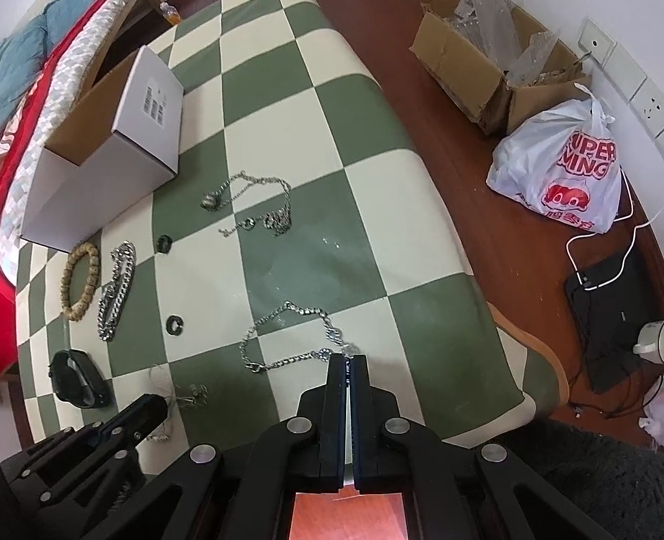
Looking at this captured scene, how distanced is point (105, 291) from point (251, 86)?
0.211m

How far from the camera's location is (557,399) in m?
0.191

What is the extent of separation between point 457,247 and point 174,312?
0.597 feet

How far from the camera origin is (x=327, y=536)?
50.5 centimetres

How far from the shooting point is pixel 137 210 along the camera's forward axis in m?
0.224

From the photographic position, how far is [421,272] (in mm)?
155

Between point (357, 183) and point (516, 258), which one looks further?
point (516, 258)

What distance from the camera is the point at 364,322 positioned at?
0.157 meters

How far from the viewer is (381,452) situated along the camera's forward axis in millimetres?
70

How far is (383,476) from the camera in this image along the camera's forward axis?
63mm

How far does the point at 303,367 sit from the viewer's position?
6.29 inches

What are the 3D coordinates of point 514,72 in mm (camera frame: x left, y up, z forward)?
(-405, 458, 507)

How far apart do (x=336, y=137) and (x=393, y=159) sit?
4.1cm

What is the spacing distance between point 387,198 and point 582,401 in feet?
2.038

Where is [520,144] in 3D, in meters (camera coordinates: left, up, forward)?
(-0.352, 0.243, 0.475)

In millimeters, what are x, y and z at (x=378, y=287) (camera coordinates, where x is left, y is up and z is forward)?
(-24, -9, 159)

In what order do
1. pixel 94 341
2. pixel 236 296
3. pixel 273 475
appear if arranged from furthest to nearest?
pixel 94 341 > pixel 236 296 > pixel 273 475

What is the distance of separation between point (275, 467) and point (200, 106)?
0.909ft

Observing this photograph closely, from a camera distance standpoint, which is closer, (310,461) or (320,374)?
(310,461)

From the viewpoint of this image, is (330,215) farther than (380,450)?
Yes

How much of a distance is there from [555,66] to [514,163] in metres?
0.270

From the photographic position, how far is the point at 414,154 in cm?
17.6

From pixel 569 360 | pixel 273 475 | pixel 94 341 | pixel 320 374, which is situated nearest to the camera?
pixel 273 475
